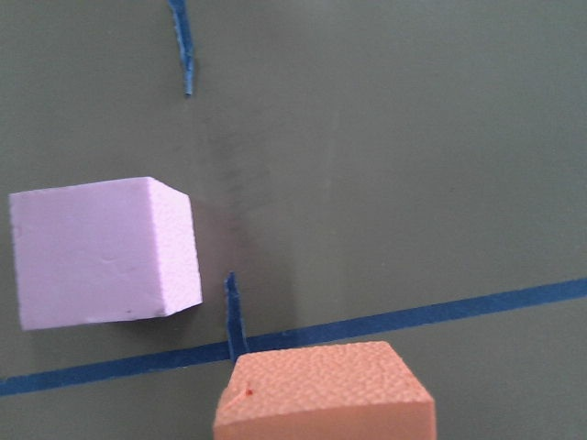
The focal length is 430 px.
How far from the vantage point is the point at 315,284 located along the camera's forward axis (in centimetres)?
23.4

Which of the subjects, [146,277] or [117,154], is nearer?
[146,277]

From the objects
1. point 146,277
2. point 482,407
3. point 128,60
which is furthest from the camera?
point 128,60

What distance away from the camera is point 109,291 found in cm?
17.8

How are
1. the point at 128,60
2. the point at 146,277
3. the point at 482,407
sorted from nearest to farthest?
the point at 146,277 → the point at 482,407 → the point at 128,60

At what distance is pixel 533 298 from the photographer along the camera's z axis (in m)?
0.23

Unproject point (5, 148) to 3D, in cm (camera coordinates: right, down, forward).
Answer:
(-16.8, -4.3, 24.8)

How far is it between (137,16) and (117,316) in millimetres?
180

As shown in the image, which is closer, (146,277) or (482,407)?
(146,277)

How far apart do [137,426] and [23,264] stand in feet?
0.36

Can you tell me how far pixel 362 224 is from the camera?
23.7 cm

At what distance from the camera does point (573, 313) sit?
0.749 ft

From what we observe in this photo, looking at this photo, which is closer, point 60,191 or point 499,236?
point 60,191

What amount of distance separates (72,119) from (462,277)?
23.9 centimetres

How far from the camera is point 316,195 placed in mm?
239

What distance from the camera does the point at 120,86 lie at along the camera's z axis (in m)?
0.25

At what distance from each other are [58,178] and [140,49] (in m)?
0.09

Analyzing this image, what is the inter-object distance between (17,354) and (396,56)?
27.2 centimetres

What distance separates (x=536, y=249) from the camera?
232 mm

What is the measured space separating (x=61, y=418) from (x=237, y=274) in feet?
0.41

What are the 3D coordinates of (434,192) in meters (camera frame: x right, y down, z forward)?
(0.078, -0.016, 0.237)

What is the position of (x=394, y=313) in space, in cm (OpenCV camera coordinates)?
(5.5, 5.0, 23.2)

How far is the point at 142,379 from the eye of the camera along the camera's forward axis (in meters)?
0.23
